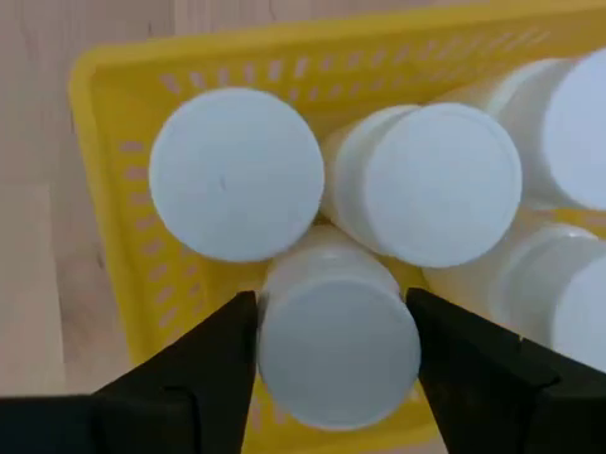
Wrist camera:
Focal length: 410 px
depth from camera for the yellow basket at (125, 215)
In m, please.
Roughly 0.104 meters.
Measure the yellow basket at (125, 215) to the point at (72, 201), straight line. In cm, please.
I get 5.9 centimeters.
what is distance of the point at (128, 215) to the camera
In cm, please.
Roughly 10.5 centimeters from the viewpoint.
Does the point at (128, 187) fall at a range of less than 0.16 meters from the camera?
Yes.
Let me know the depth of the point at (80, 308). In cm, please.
Close to 15.3 centimeters.
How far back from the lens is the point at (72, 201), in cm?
14.7 centimeters from the camera.
